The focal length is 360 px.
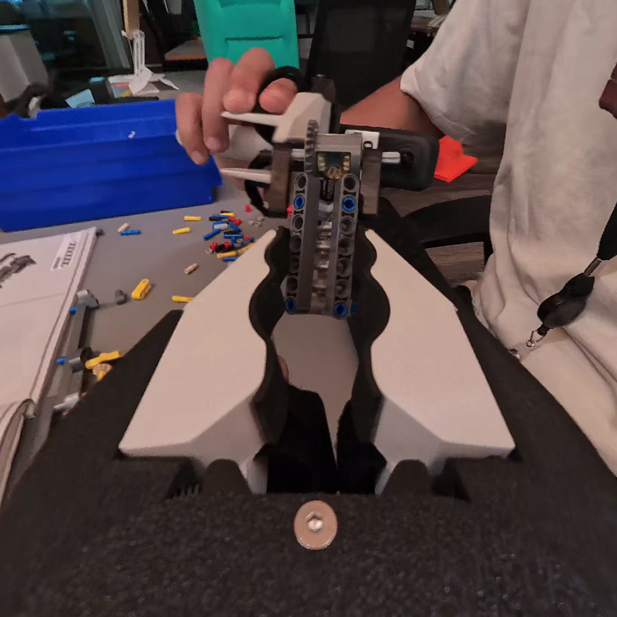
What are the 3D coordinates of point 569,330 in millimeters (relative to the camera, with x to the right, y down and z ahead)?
(198, 15, 266)

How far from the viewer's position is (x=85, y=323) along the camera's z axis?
0.33 m

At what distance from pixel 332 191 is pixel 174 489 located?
11.4 cm

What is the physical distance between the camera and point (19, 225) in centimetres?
46.3

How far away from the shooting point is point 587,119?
0.24 m

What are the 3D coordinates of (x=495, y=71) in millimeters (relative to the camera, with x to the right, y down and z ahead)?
(175, -221, 307)

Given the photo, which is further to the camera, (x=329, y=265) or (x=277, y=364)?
(x=329, y=265)

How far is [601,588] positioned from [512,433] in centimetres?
2.2

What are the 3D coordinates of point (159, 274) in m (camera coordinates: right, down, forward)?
(-0.155, -0.038, 0.381)

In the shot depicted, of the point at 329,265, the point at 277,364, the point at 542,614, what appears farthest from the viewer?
the point at 329,265

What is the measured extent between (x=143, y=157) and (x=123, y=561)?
18.78 inches

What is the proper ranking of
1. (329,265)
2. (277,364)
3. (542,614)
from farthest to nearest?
(329,265) > (277,364) > (542,614)

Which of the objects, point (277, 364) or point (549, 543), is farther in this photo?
point (277, 364)

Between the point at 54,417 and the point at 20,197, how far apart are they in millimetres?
329

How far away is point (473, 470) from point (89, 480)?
6.3 centimetres

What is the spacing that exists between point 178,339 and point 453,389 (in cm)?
6.3

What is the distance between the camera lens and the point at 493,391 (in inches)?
2.92

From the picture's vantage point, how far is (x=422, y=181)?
0.27 meters

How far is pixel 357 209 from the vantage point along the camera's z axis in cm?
13.2

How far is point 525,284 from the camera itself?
0.31 meters

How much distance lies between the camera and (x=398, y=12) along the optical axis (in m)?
0.99

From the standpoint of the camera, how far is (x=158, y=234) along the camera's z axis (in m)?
0.45
